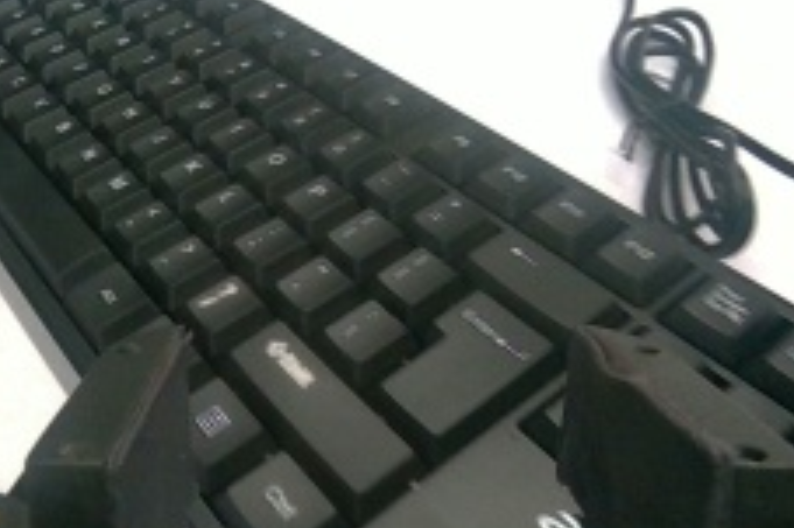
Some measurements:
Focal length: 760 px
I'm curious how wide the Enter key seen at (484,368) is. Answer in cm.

2.0 cm

